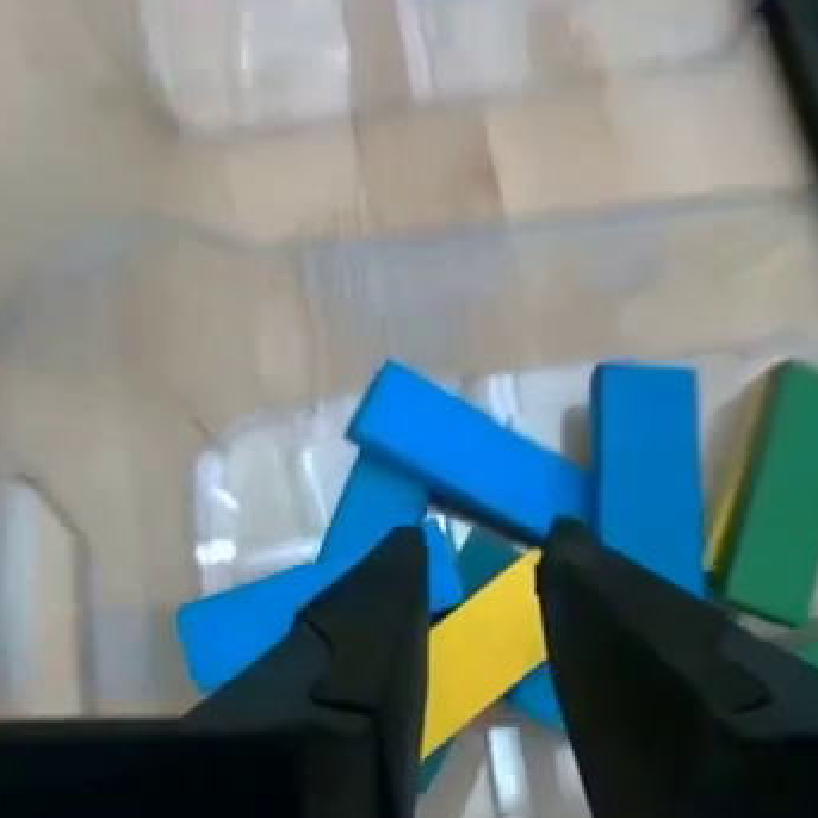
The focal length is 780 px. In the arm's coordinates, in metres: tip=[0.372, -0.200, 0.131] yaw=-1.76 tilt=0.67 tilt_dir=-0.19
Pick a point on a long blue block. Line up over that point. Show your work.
Long blue block: at (468, 454)
Going straight down, the gripper lands at: (449, 612)
Offset right in the image ~ 0.006 m
Offset up in the image ~ 0.044 m
Image right, in the arm's axes = (cos(yaw), sin(yaw)) = (cos(-1.76), sin(-1.76)) = (-0.188, -0.982)
Image up, in the arm's axes = (-sin(yaw), cos(yaw)) = (0.982, -0.188)
Move = offset right * image right + offset up * image up = 0.006 * (-0.188, -0.982) + 0.044 * (0.982, -0.188) = (0.042, -0.014) m
New position = tip + move = (0.372, -0.200) + (0.042, -0.014) = (0.414, -0.214) m
Distance to move = sqrt(0.042**2 + (-0.014)**2) = 0.044 m
Lined up before moving (within 0.02 m)? 0.044 >= 0.02, so no
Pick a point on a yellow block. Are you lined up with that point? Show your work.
Yellow block: at (480, 649)
Going straight down, the gripper lands at: (449, 612)
Offset right in the image ~ 0.009 m
Offset up in the image ~ -0.009 m
Image right, in the arm's axes = (cos(yaw), sin(yaw)) = (cos(-1.76), sin(-1.76)) = (-0.188, -0.982)
Image up, in the arm's axes = (-sin(yaw), cos(yaw)) = (0.982, -0.188)
Move = offset right * image right + offset up * image up = 0.009 * (-0.188, -0.982) + (-0.009) * (0.982, -0.188) = (-0.011, -0.007) m
New position = tip + move = (0.372, -0.200) + (-0.011, -0.007) = (0.361, -0.207) m
Distance to move = sqrt((-0.011)**2 + (-0.007)**2) = 0.013 m
Lined up (within 0.02 m)? 0.013 < 0.02, so yes
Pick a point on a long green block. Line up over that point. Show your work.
Long green block: at (788, 485)
Going straight down, the gripper lands at: (449, 612)
Offset right in the image ~ 0.098 m
Offset up in the image ~ 0.036 m
Image right, in the arm's axes = (cos(yaw), sin(yaw)) = (cos(-1.76), sin(-1.76)) = (-0.188, -0.982)
Image up, in the arm's axes = (-sin(yaw), cos(yaw)) = (0.982, -0.188)
Move = offset right * image right + offset up * image up = 0.098 * (-0.188, -0.982) + 0.036 * (0.982, -0.188) = (0.017, -0.103) m
New position = tip + move = (0.372, -0.200) + (0.017, -0.103) = (0.389, -0.303) m
Distance to move = sqrt(0.017**2 + (-0.103)**2) = 0.104 m
Lined up before moving (within 0.02 m)? 0.104 >= 0.02, so no
